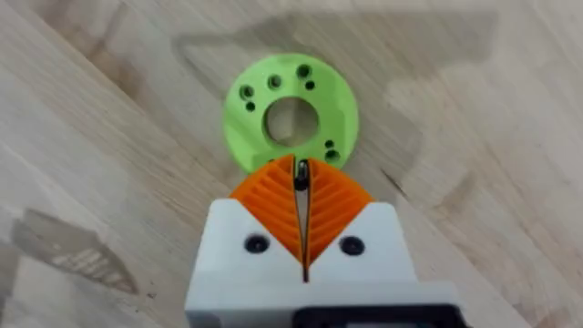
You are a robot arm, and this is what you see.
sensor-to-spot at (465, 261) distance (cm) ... 26.6
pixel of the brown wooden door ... Can't see any brown wooden door.
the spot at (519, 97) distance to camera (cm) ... 22.9
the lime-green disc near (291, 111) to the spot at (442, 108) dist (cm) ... 10.5
